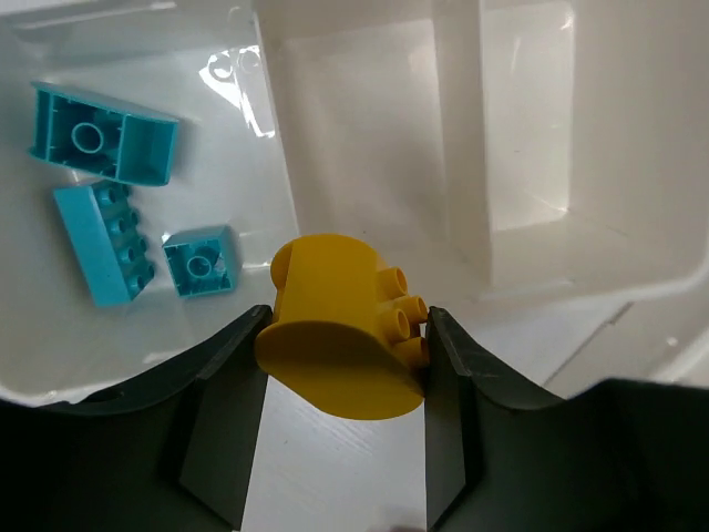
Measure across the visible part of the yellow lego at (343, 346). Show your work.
True size ≈ 5.8 cm
Edge pixels: (330, 413), (365, 244)
Size in the image = √((365 - 330)² + (413 - 244)²) = 173 px
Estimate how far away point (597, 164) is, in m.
0.235
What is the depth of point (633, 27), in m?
0.190
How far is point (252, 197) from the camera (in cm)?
24.5
